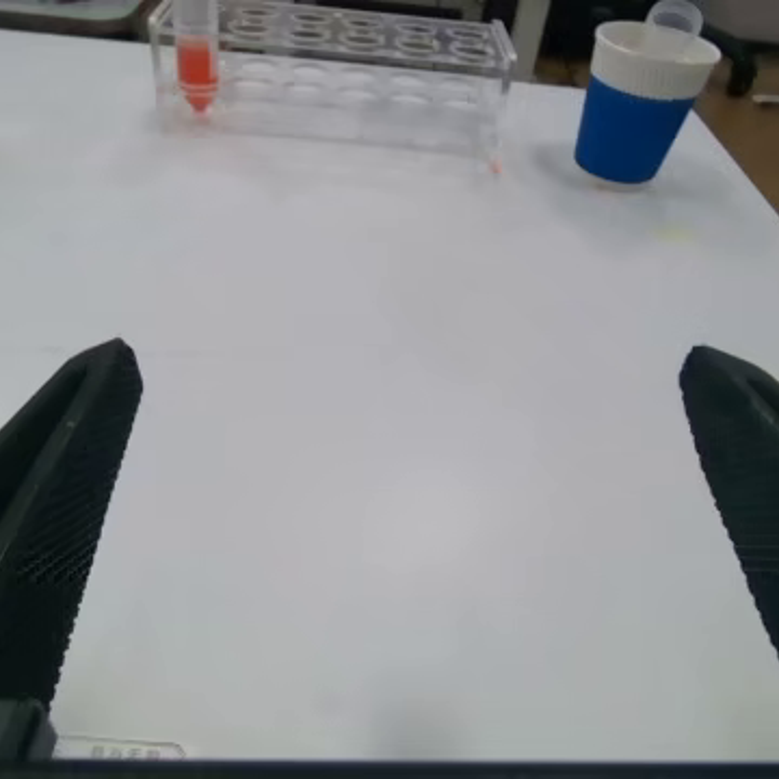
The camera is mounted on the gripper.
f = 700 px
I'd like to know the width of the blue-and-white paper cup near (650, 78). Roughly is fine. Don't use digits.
Six centimetres
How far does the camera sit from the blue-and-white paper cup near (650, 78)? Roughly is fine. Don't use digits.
Forty-three centimetres
